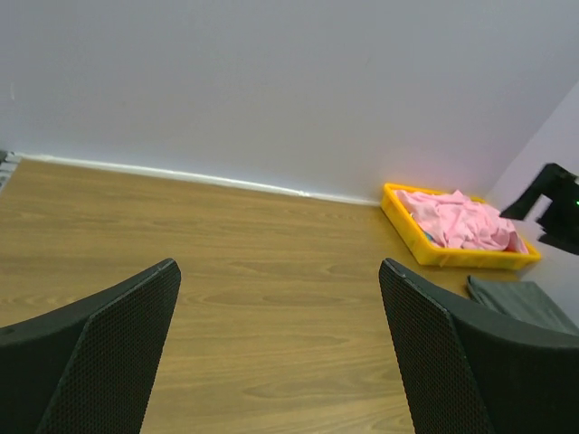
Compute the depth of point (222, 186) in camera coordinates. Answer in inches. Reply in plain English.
Point (222, 186) is at a depth of 30.5 in.

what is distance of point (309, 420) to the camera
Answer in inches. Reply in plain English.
Looking through the camera, point (309, 420) is about 17.5 in away.

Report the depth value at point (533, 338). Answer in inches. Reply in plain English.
Measured from the camera, point (533, 338) is 2.6 in away.

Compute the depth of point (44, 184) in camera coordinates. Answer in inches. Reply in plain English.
The camera sees point (44, 184) at a depth of 24.1 in.

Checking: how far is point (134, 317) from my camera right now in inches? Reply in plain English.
The distance from the camera to point (134, 317) is 4.2 in.

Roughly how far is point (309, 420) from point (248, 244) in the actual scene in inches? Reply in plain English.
Straight-line distance, point (309, 420) to point (248, 244): 12.5 in.

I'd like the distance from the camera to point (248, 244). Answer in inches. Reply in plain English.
The distance from the camera to point (248, 244) is 26.0 in.

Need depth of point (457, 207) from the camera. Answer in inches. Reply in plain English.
From where the picture was taken, point (457, 207) is about 34.0 in away.

